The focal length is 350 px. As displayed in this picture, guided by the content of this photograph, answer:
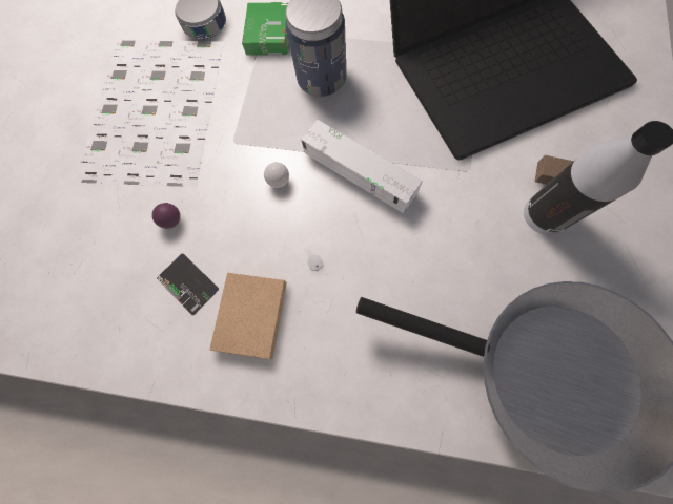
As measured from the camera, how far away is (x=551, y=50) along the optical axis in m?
0.589

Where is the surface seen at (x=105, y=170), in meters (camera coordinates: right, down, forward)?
(-0.387, -0.137, 0.587)

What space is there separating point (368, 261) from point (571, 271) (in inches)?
11.42

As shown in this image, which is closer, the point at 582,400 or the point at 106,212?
the point at 582,400

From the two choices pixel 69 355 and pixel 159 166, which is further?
pixel 159 166

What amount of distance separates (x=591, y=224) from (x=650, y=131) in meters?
0.216

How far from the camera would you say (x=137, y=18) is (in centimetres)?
67.6

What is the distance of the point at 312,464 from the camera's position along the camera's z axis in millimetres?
528

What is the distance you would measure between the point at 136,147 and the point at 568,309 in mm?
719

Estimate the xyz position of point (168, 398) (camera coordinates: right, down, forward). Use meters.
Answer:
(-0.232, 0.203, 0.483)

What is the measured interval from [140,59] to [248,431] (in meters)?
0.720

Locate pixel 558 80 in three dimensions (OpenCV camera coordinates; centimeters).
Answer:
(36.5, -28.2, 57.4)

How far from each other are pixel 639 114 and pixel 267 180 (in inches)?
23.79

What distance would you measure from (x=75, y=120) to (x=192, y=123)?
215 mm

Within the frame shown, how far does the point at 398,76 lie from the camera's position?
1.993 ft

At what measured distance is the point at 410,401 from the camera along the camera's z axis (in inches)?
18.36

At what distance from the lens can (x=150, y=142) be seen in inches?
23.54

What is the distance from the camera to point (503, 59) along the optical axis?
1.935 feet

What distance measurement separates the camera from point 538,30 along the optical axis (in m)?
0.603

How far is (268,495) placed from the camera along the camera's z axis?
40.3 centimetres
